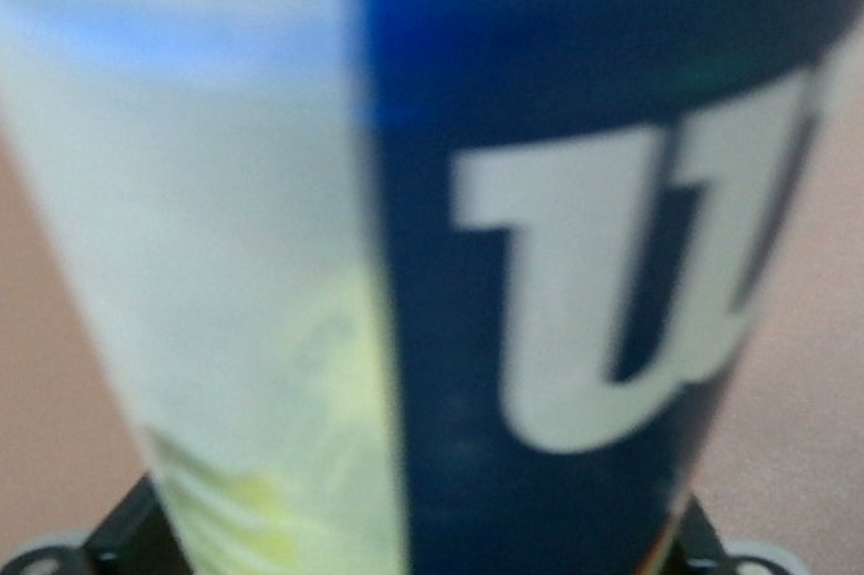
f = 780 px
what correction lines the end effector up with the can near <428, 220>? horizontal and vertical -> Right: 0.2 in / up: 2.6 in.
Along the viewing direction, how far away is the can near <428, 220>? -> ~3.8 in.
